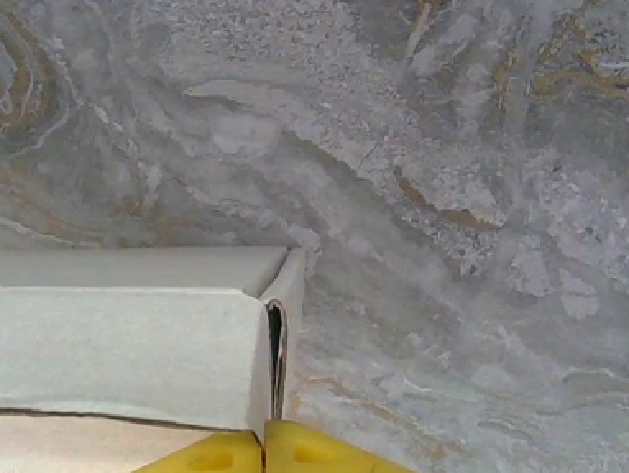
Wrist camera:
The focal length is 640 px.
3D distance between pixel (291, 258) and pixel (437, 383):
6.6 cm
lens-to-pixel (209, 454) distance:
8.2 cm
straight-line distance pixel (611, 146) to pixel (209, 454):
18.2 cm
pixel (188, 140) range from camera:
23.2 cm
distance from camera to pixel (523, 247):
22.0 cm
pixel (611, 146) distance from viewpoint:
21.6 cm
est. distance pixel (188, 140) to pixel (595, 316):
15.1 cm
